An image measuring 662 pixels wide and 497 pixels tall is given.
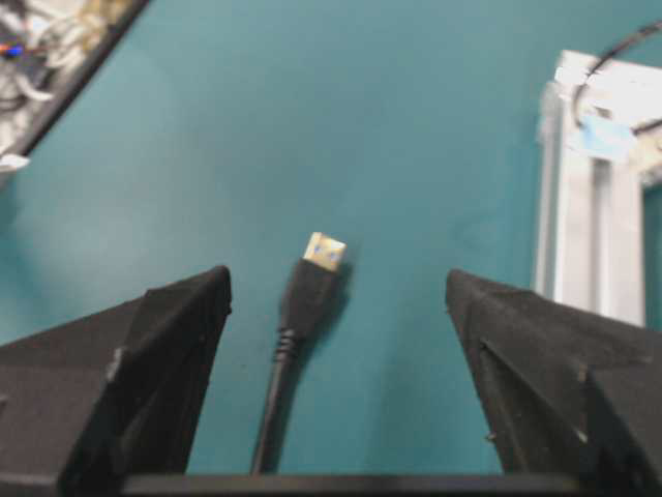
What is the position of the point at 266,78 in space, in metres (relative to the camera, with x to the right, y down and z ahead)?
(-0.028, -0.083, 0.311)

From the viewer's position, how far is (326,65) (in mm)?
318

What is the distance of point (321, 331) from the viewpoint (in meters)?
0.242

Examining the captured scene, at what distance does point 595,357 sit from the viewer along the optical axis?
8.8cm

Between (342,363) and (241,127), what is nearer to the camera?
(342,363)

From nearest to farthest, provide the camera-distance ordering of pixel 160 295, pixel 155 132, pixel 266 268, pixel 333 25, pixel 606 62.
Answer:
pixel 160 295 < pixel 606 62 < pixel 266 268 < pixel 155 132 < pixel 333 25

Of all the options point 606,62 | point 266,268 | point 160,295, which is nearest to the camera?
point 160,295

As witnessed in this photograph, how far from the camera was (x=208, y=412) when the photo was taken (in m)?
0.223

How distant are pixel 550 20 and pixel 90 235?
249 mm

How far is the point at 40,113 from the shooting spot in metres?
0.289

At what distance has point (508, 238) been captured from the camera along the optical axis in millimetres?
267

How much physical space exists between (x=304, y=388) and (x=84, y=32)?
0.677 ft

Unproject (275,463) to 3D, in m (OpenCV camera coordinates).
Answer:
(-0.016, 0.066, 0.215)

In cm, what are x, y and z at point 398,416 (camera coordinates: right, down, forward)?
(2.4, 5.3, 22.5)

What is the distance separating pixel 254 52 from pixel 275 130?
52 mm

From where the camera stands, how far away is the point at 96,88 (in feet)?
0.993

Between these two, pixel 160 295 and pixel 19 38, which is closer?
pixel 160 295

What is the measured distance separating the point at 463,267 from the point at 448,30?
14.0 centimetres

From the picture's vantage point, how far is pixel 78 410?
0.073 metres

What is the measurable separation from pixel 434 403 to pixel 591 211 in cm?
9.1

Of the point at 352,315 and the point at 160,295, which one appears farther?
the point at 352,315

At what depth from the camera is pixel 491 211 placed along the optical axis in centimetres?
27.4

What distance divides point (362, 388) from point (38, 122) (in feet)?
0.584
